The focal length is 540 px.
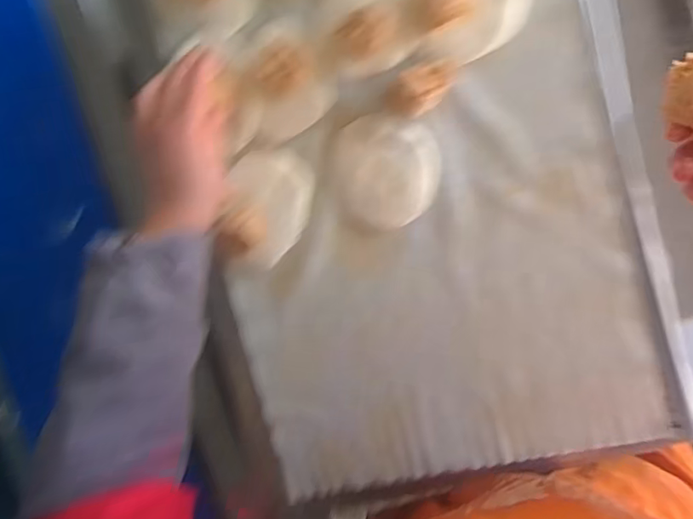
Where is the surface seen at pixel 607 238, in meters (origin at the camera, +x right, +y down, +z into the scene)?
(0.235, -0.019, 0.485)

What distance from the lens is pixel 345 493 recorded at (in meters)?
0.55

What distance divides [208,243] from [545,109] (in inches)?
12.62

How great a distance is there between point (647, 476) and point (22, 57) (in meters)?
1.19

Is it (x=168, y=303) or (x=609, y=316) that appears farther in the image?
(x=609, y=316)

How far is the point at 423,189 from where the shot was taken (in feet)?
1.65

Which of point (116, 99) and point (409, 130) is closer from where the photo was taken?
point (409, 130)

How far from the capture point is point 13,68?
995 millimetres

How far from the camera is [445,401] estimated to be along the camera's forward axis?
524mm

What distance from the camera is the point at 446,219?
505 millimetres

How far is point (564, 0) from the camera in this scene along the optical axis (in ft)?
1.52

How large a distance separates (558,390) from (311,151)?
322mm

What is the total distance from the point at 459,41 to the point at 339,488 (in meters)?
0.44

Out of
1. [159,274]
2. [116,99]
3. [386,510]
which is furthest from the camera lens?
[116,99]

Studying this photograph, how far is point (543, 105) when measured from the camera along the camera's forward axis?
47.8cm

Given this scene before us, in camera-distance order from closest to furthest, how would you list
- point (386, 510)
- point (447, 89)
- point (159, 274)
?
point (159, 274), point (447, 89), point (386, 510)

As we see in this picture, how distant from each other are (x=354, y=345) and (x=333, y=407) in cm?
6.6

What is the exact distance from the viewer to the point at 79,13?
618 mm

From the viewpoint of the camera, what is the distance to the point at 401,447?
0.53m

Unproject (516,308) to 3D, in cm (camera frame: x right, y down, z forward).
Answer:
(15.9, 4.6, 50.5)

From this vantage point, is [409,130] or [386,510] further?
[386,510]

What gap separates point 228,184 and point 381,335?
0.20 metres

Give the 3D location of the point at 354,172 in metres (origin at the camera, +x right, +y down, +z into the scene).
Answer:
(0.008, -0.081, 0.501)
